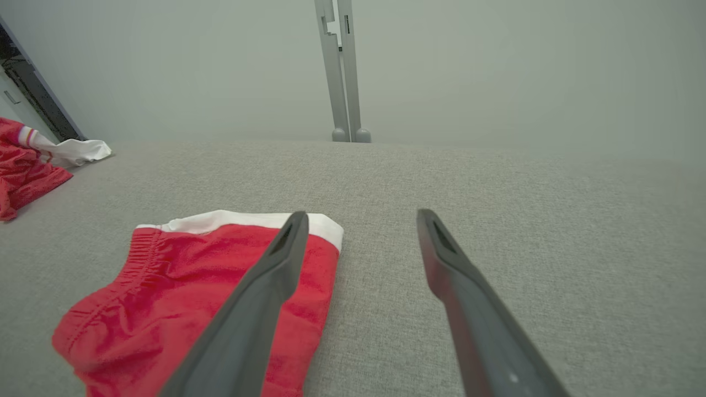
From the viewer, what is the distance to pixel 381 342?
0.182 m

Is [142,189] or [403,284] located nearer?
[403,284]

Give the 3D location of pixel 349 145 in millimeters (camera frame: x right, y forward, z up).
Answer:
(-3, 431, 83)

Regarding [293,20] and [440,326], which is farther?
[293,20]

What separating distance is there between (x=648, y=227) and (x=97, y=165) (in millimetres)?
745

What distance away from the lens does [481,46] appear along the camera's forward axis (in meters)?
0.561

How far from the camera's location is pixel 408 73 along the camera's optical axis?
2.065ft

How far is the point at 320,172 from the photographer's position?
35.0 centimetres

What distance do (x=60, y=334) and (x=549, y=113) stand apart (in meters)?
0.827

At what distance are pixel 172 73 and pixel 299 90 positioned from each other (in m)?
0.379

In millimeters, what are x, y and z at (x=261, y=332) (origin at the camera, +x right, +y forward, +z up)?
(-22, 67, -34)

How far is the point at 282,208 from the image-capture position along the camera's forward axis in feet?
0.972

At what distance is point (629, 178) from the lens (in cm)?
30.0

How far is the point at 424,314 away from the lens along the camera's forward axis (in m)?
0.193

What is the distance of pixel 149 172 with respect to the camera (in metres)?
0.393

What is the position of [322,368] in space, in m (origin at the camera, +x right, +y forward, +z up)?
(-0.018, 0.174, -0.111)

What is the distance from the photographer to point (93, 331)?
152mm

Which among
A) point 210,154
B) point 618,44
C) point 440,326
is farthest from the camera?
point 618,44

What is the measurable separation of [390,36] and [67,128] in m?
1.198

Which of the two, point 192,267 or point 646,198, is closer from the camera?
point 192,267

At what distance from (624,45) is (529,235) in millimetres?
568

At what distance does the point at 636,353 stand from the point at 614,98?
64.2cm

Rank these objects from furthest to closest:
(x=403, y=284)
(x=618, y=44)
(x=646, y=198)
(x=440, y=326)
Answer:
(x=618, y=44) → (x=646, y=198) → (x=403, y=284) → (x=440, y=326)
